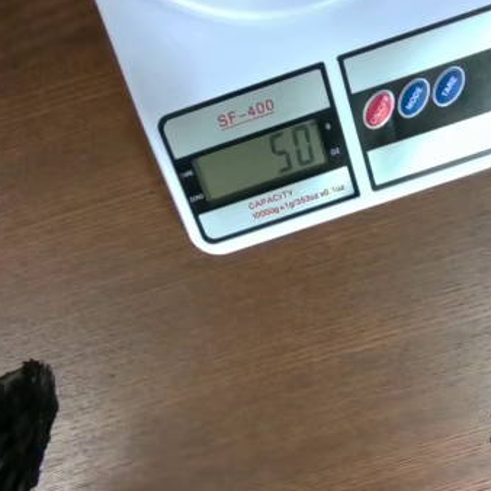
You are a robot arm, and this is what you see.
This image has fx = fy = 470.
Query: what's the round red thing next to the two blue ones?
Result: an on/off button
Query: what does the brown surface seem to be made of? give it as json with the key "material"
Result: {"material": "wood or wood-look laminate"}
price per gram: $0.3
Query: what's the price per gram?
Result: it's $0.3 per gram.
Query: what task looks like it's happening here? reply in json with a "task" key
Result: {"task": "weighing something"}
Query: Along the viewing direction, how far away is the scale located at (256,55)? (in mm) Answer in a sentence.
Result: It's about 177 mm away.
